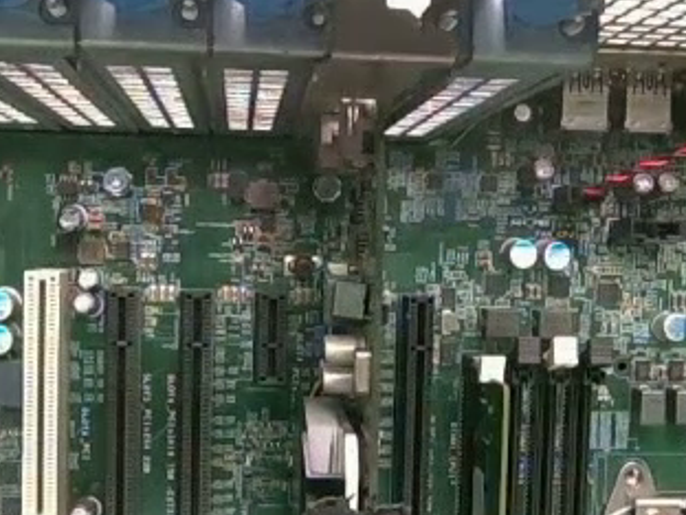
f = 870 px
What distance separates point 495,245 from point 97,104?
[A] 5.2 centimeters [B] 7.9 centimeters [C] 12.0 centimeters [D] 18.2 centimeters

C

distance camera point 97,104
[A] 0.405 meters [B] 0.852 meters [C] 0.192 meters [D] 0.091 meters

C

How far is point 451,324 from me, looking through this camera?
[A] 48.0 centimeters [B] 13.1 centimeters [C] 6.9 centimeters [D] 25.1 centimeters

D

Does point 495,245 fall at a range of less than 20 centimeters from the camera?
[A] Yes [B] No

B

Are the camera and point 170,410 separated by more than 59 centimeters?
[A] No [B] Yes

A

